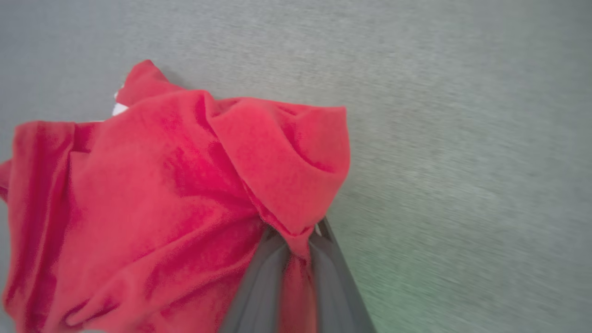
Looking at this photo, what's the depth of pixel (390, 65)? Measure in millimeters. 162 mm.
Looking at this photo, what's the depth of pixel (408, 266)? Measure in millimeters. 128 mm.
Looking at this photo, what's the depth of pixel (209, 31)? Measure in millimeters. 193 mm.
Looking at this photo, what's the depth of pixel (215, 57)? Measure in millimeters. 183 mm.
